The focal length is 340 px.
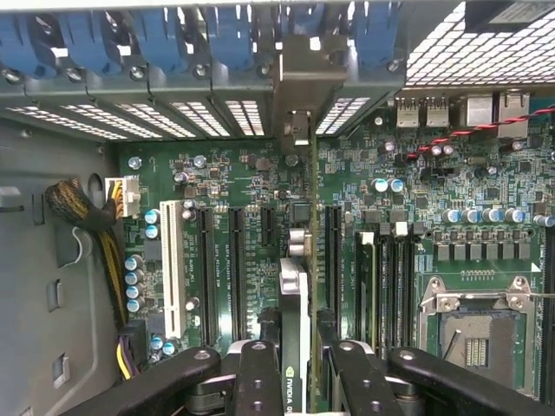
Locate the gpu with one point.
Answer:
[294,321]

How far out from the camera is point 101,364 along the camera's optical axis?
0.668 ft

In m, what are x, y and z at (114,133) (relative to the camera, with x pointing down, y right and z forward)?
(-0.043, -0.087, 0.182)

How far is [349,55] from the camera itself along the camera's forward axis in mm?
106

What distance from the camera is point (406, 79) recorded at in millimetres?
110

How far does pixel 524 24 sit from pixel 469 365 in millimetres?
213

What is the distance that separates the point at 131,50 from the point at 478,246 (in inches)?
8.59

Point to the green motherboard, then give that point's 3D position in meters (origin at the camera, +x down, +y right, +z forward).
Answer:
(434, 217), at (0.004, 0.101, 0.219)

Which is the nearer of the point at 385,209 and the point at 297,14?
the point at 297,14

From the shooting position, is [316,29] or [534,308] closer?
[316,29]

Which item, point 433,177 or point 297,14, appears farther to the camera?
point 433,177

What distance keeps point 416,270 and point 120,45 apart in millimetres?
203

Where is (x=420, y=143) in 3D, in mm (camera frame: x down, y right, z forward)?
(-44, 91, 215)

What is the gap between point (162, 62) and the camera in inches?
3.96

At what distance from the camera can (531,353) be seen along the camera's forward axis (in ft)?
0.74

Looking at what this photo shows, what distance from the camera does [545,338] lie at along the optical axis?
22.4cm

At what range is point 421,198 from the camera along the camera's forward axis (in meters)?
0.22

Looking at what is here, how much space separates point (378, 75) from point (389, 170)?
0.12 metres

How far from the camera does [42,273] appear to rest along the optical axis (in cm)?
15.7
